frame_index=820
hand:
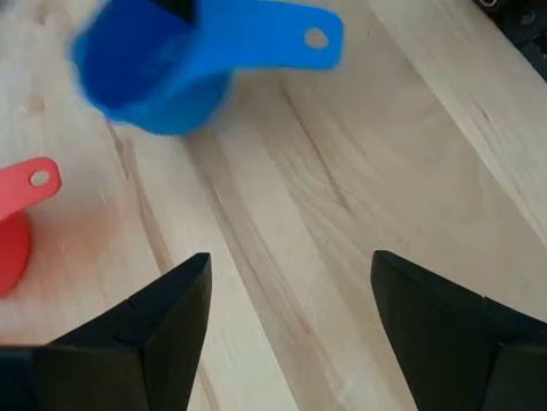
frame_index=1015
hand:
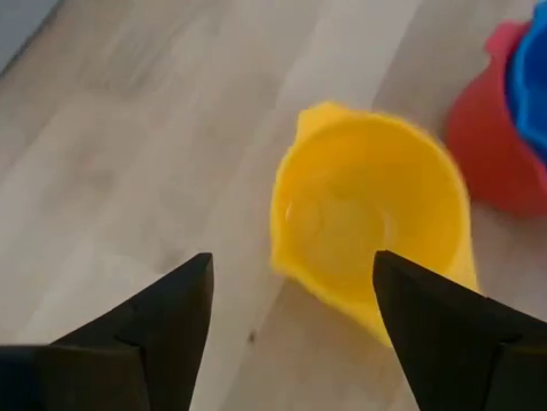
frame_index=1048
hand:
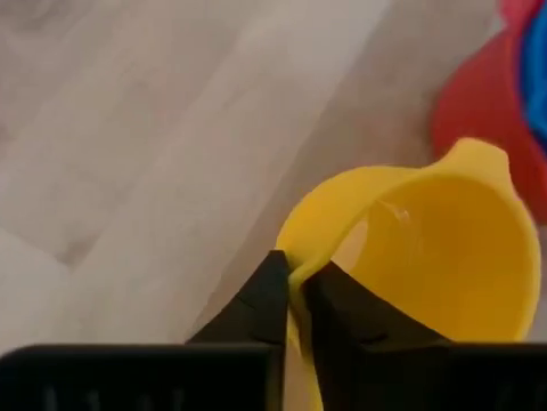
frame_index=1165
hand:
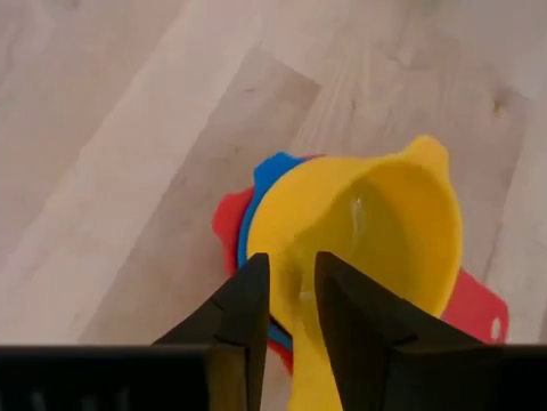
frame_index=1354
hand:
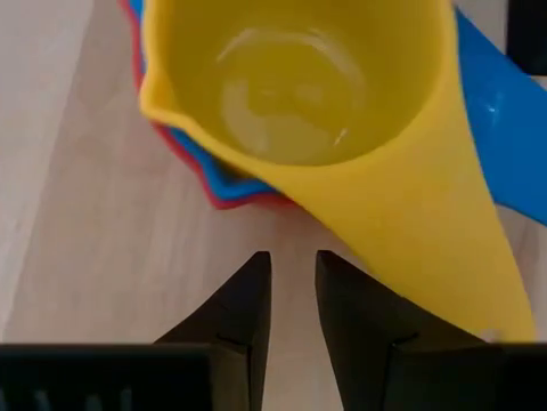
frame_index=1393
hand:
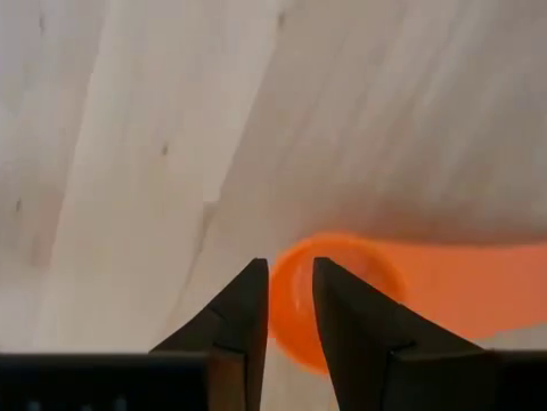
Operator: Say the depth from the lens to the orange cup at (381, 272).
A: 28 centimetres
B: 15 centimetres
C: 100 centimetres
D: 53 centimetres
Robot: B
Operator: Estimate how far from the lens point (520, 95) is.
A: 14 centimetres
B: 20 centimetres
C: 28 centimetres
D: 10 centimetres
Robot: A
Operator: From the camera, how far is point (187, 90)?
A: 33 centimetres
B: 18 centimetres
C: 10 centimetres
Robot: B
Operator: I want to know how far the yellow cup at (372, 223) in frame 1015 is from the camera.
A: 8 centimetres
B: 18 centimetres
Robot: B
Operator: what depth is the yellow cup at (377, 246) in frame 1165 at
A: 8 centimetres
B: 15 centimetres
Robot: B
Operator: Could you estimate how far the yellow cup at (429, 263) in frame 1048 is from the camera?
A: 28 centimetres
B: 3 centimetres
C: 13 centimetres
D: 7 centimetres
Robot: C
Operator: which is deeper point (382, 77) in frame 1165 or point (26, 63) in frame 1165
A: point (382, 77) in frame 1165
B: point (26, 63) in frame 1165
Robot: A
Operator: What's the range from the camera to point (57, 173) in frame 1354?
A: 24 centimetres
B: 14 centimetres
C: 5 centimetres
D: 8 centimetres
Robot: B
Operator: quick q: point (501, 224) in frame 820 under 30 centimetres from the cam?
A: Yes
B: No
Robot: A
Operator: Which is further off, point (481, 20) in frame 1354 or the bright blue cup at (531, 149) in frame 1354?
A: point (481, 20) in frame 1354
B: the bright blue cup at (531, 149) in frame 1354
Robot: A
